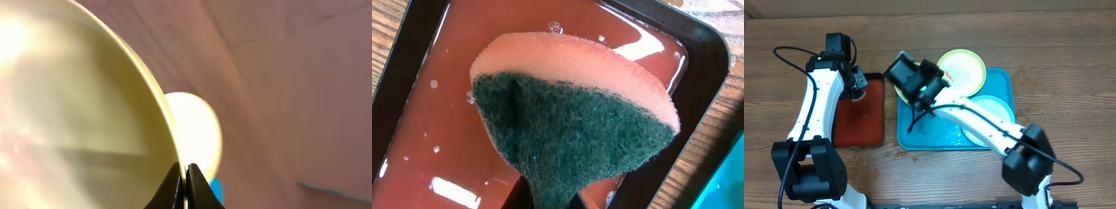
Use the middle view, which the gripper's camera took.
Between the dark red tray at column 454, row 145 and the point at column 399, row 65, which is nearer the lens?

the point at column 399, row 65

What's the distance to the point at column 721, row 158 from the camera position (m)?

approximately 0.227 m

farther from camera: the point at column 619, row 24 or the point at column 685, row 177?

the point at column 685, row 177

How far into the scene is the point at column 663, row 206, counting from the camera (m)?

approximately 0.234 m

